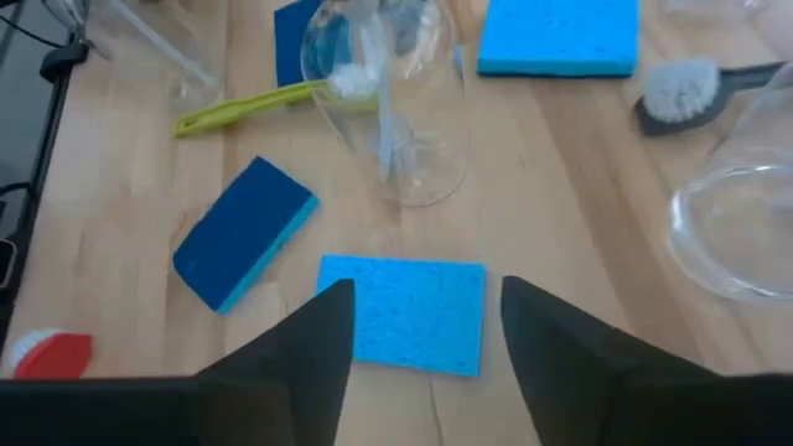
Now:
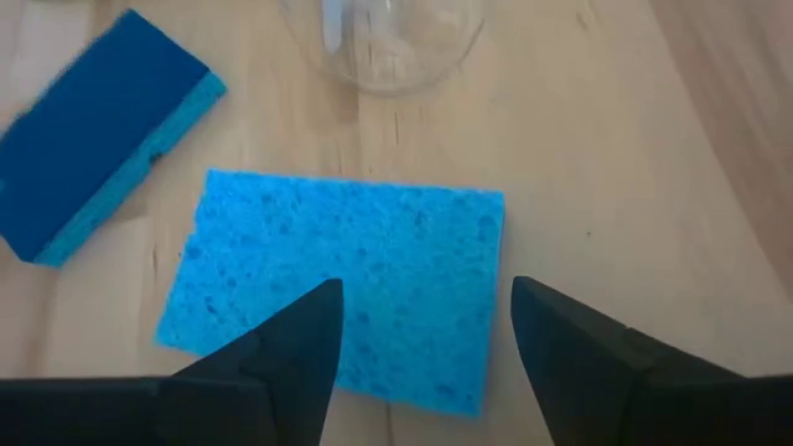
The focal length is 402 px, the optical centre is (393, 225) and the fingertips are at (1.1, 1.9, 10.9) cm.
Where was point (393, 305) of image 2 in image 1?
[430, 323]
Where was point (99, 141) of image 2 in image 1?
[250, 237]
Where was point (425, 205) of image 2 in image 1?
[443, 271]
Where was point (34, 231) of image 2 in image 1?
[216, 291]
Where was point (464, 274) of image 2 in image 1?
[465, 306]
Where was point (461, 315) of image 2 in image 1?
[465, 326]
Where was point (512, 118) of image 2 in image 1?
[487, 221]
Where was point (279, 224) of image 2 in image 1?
[365, 284]
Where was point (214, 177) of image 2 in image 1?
[326, 259]
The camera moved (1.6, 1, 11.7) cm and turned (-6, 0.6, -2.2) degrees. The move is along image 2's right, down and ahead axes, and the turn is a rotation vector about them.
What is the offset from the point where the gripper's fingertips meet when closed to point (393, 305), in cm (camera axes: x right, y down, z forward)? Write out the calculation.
Match in image 1: (430, 323)
Lens distortion: small
Corrected for the turn = (430, 323) rotated by (6, -0.6, 2.2) degrees = (422, 281)
Disparity in x = 422 − 393 = 29 px
Pixels from centre = 422 − 393 = 29 px
Depth = (focal length × move right − pixels from centre × move ahead) ÷ disparity = (402 × 1.6 − 29 × 11.7) ÷ 29 = (643.2 − 339.3) ÷ 29 = 303.9 ÷ 29 = 10.5 cm
Right of the camera = (x − centre x) × depth ÷ focal length = (393 − 393) × 10.5 ÷ 402 = 0.0 cm
Down from the camera = (y − centre y) × depth ÷ focal length = (305 − 225) × 10.5 ÷ 402 = 2.1 cm
Offset = (right, down, depth) − fingertips = (0.0, 2.1, 10.5) − (1.1, 1.9, 10.9) = (-1.1, 0.2, -0.4) cm
Between the fingers? yes
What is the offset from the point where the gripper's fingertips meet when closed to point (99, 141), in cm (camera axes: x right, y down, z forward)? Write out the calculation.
Match in image 1: (250, 237)
Lens distortion: small
Corrected for the turn = (250, 237) rotated by (6, -0.6, 2.2) degrees = (245, 189)
Disparity in x = 245 − 99 = 146 px
Pixels from centre = 245 − 393 = -148 px
Depth = (focal length × move right − pixels from centre × move ahead) ÷ disparity = (402 × 1.6 − (-148) × 11.7) ÷ 146 = (643.2 − (-1731.6)) ÷ 146 = 2374.8 ÷ 146 = 16.3 cm
Right of the camera ≈ -12.1 cm
Down from the camera ≈ -3.4 cm
Offset = (right, down, depth) − fingertips = (-12.1, -3.4, 16.3) − (1.1, 1.9, 10.9) = (-13.2, -5.3, 5.4) cm
Between the fingers? no
